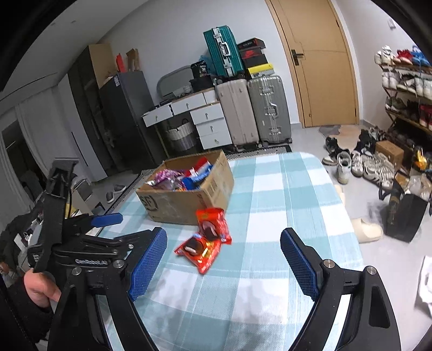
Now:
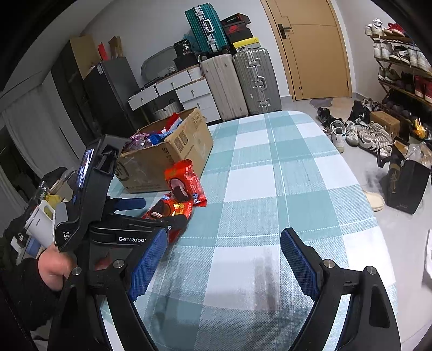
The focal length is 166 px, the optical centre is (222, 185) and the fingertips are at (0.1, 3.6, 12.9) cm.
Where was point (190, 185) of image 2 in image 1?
[220, 228]
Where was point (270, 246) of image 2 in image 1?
[281, 279]
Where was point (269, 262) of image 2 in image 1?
[280, 292]
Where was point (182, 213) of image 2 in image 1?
[212, 250]
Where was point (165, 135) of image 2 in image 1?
[197, 180]
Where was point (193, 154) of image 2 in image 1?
[220, 198]
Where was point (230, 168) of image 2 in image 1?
[250, 210]
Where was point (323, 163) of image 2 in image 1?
[327, 212]
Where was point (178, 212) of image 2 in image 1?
[209, 249]
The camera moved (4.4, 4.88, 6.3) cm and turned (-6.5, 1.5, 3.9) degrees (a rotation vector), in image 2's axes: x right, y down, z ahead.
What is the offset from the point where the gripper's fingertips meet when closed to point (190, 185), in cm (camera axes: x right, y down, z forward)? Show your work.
Same point in image 1: (220, 228)
Lens distortion: small
Without the rotation = (220, 228) rotated by (6.5, -1.5, -3.9) degrees = (218, 209)
Parallax in x = 218 - 190 = 28 px
Pixels from centre = 218 - 222 = -4 px
Depth = (focal length * move right - pixels from centre * move ahead) / parallax = (166 * 4.4 - (-4) * 6.3) / 28 = (730.4 - (-25.2)) / 28 = 755.6 / 28 = 27.0 cm
Right of the camera = (x - centre x) * depth / focal length = (190 - 222) * 27.0 / 166 = -5.2 cm
Down from the camera = (y - centre y) * depth / focal length = (185 - 185) * 27.0 / 166 = 0.0 cm
From the fingertips = (right, down, depth) - fingertips = (-5.2, 0.0, 27.0) - (0.1, 3.6, 12.9) = (-5.3, -3.6, 14.1) cm
Would closing now pinch that exact spot? no
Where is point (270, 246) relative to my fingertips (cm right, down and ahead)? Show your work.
Same point in image 1: (281, 279)
Lens distortion: too large to triangulate
Depth by eye ~ 19.2 cm
Right of the camera ~ 5.9 cm
Down from the camera ~ 7.7 cm
From the fingertips = (right, down, depth) - fingertips = (5.9, 7.7, 19.2) - (0.1, 3.6, 12.9) = (5.8, 4.1, 6.3) cm
Would closing now pinch that exact spot? no
